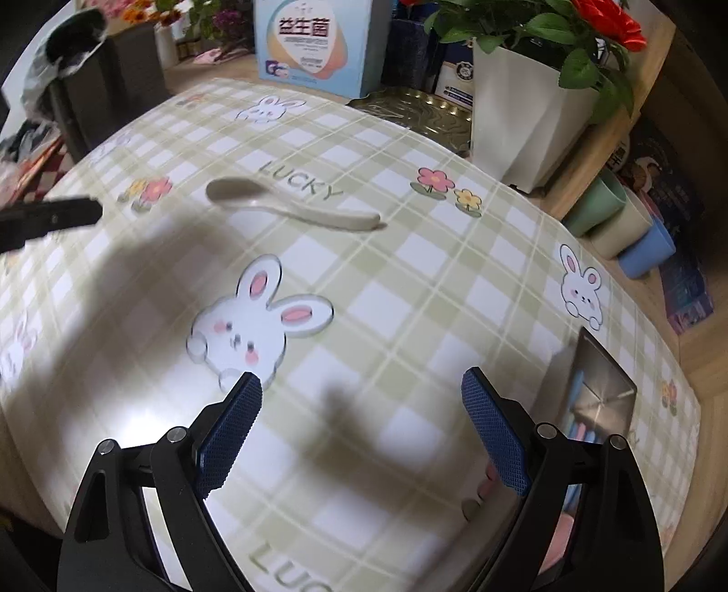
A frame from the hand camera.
Q1. Checking: how far is the cream spoon at [291, 207] from my camera right now?
A. 0.228 m B. 0.157 m
A1. A

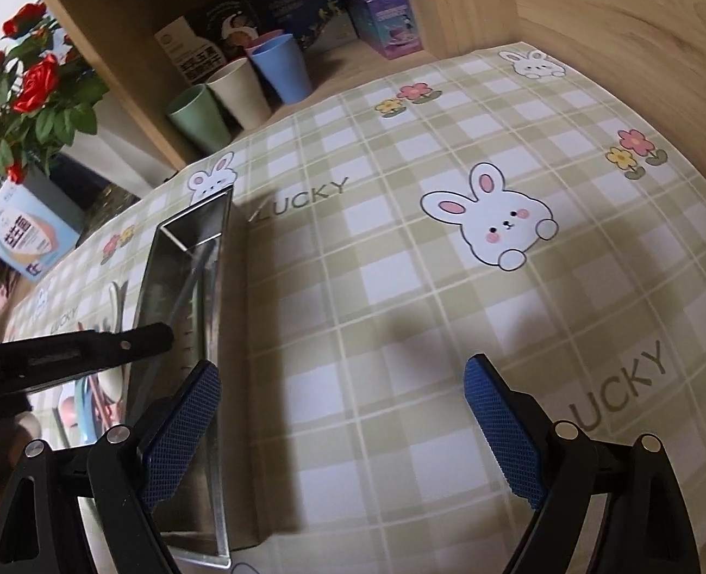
Q2. Checking: how far is the spot at [597, 201] from my camera right now?
A. 0.195 m B. 0.370 m C. 0.103 m D. 0.701 m
A2. A

